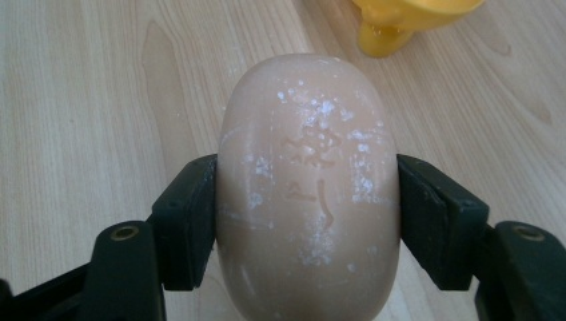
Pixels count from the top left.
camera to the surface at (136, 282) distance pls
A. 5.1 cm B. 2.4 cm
A
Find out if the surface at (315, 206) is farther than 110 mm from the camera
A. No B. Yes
A
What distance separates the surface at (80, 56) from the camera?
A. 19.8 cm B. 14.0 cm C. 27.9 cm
A
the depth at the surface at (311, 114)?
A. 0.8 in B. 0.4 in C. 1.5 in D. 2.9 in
D
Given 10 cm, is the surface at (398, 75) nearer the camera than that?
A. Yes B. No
B
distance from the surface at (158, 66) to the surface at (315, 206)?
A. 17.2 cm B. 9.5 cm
A
